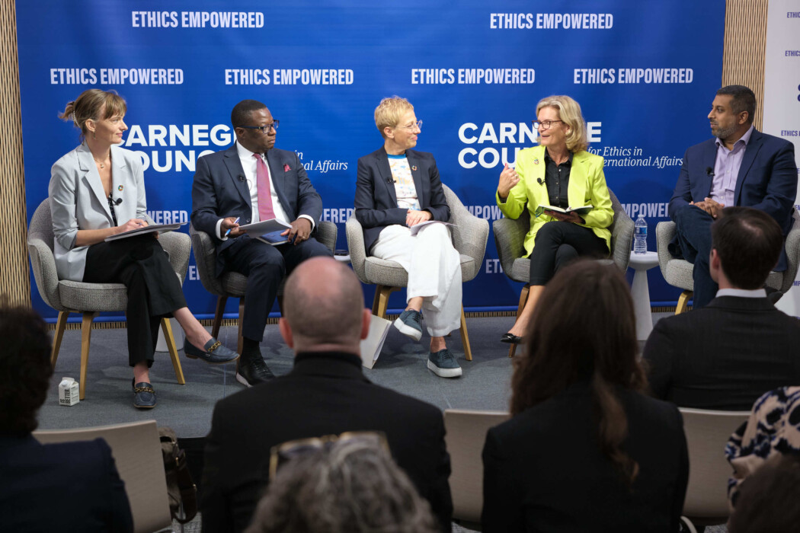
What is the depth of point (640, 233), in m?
4.957
